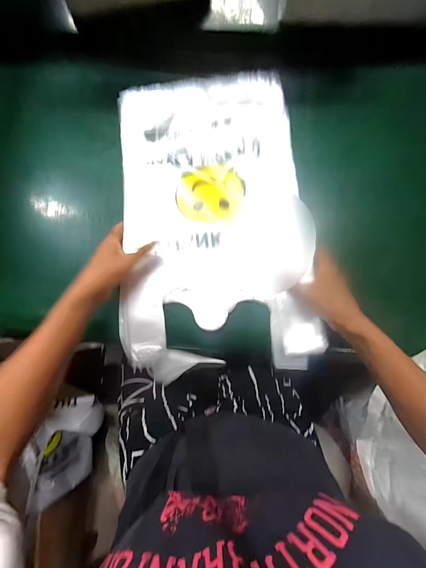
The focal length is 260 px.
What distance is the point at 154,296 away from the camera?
1.412ft

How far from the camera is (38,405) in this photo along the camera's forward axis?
0.956ft

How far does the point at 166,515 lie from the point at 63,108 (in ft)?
2.183

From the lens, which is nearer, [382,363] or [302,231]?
[382,363]

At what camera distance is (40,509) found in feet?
2.223

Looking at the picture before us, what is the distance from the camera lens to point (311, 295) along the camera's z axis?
0.381 metres

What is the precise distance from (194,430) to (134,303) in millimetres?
217

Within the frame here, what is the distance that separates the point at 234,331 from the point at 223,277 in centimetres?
17.1

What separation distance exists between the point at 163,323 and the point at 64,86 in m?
0.530

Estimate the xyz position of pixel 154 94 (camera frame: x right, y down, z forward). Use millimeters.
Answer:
(-103, -331, 458)

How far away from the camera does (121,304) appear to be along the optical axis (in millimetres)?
428

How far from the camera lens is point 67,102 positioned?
513mm

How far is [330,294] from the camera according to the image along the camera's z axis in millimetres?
363

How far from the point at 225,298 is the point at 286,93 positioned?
39.3 cm

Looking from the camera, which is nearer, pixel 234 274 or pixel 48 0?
pixel 234 274

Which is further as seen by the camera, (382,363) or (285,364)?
(285,364)

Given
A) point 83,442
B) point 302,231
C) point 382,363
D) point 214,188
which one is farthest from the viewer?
point 83,442

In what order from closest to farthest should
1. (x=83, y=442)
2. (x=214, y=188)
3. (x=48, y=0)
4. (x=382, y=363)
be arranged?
1. (x=382, y=363)
2. (x=214, y=188)
3. (x=48, y=0)
4. (x=83, y=442)

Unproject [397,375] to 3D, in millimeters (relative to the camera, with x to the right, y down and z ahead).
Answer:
(218, 108, 309)

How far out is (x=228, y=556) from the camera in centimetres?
19.2

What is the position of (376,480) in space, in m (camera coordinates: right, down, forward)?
(0.260, 0.312, 0.416)

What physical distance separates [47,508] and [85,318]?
2.317ft

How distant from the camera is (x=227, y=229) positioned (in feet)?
1.424
